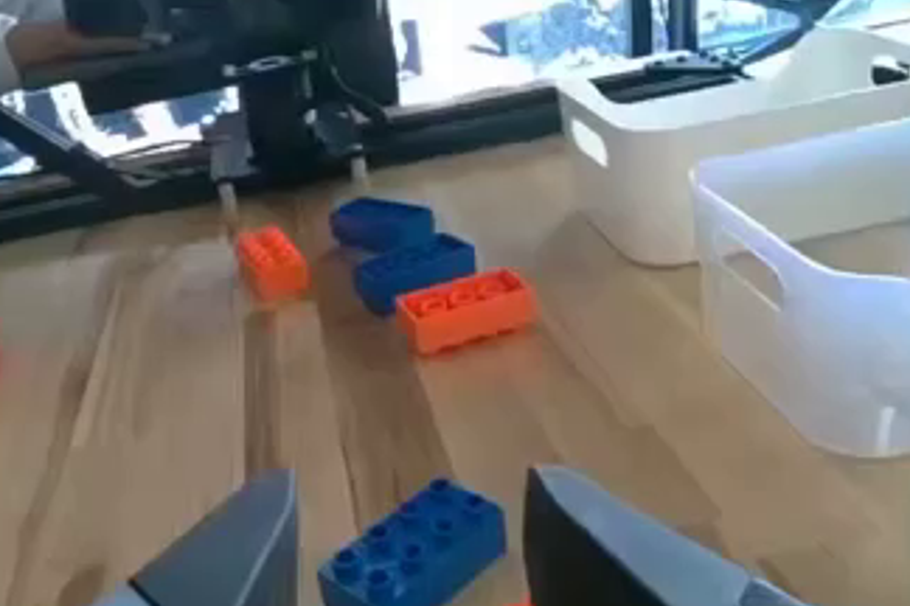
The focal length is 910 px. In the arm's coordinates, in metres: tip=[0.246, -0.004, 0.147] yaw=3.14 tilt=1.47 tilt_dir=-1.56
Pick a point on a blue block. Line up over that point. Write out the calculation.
Blue block: at (408, 554)
Going straight down, the gripper lands: below the picture
Error right in the picture ~ -0.008 m
Error up in the picture ~ 0.158 m
Picture right, in the arm's axes = (cos(yaw), sin(yaw)) = (cos(3.14), sin(3.14)) = (-1.000, 0.002)
Picture up, in the arm's axes = (-sin(yaw), cos(yaw)) = (-0.002, -1.000)
Move = error right * picture right + error up * picture up = -0.008 * (-1.000, 0.002) + 0.158 * (-0.002, -1.000) = (0.008, -0.158) m
New position = tip + move = (0.246, -0.004) + (0.008, -0.158) = (0.254, -0.162) m
Distance to move = sqrt(0.008**2 + (-0.158)**2) = 0.158 m
Lined up before the move (within 0.02 m)? 0.158 >= 0.02, so no
